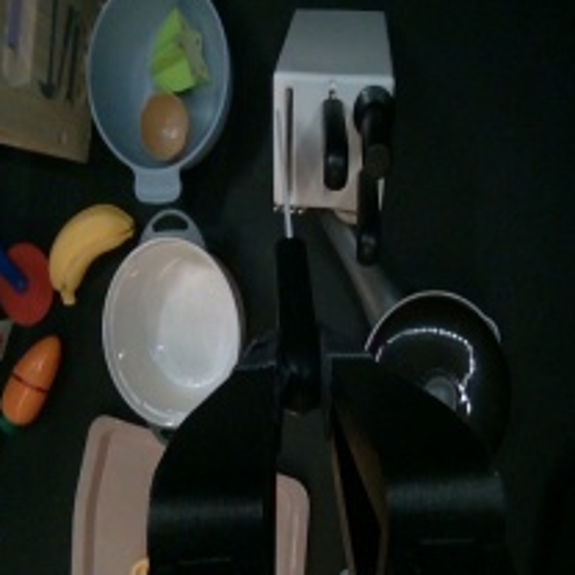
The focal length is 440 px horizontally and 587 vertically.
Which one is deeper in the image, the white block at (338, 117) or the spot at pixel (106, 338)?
The spot at pixel (106, 338) sits farther back.
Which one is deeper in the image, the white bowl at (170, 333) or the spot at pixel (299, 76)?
The white bowl at (170, 333) sits farther back.
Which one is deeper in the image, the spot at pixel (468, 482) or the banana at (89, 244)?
The banana at (89, 244) sits farther back.
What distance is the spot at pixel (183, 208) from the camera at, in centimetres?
Looks like 41.5 cm.
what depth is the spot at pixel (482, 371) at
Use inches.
Roughly 14.8 in from the viewpoint.
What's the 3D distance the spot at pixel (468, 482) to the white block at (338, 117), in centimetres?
Straight line: 19.6 cm.
